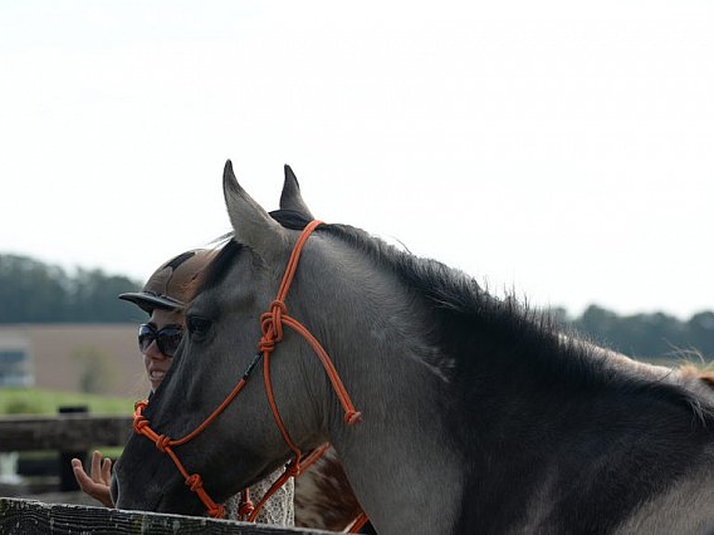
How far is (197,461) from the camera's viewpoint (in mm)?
6575

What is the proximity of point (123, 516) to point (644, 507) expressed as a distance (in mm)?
1330

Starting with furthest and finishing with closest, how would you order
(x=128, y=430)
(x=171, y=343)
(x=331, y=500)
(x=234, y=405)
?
(x=128, y=430) > (x=331, y=500) > (x=171, y=343) > (x=234, y=405)

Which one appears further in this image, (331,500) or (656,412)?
(331,500)

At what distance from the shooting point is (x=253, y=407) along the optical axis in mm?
6411

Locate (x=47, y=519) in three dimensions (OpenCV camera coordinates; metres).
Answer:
(-0.86, 0.70, 5.50)

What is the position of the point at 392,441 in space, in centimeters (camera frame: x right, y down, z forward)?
(11, 53, 606)

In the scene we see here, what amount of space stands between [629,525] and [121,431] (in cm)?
1008

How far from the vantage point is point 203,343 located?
6.64m

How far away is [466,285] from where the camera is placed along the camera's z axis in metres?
6.24

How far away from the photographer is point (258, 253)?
256 inches

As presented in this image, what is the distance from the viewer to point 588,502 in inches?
205

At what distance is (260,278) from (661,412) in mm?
1629

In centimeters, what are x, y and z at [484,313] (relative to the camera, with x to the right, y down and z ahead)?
(39, 14, 609)

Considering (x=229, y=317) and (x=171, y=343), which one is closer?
(x=229, y=317)

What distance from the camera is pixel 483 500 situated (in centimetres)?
561

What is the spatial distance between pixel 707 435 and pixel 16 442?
397 inches

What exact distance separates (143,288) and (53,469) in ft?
53.2

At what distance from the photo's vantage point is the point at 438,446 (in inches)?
232

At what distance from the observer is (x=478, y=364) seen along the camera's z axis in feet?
19.6

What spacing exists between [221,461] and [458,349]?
1.00 m

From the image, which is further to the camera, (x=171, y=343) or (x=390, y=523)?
(x=171, y=343)

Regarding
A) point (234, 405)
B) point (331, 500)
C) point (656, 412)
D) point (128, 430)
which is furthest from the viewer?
point (128, 430)
